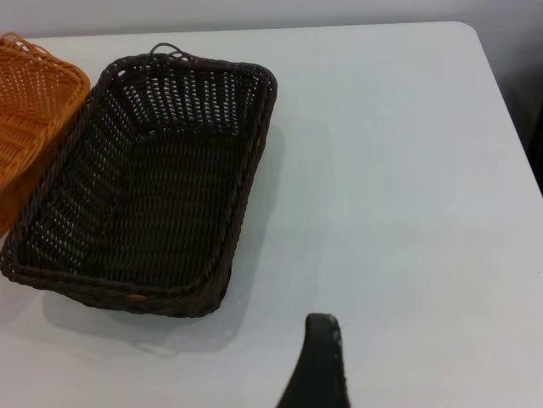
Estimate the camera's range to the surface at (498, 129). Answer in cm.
61.6
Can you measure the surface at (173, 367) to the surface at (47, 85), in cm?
41.7
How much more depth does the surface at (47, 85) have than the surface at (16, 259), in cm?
21.7
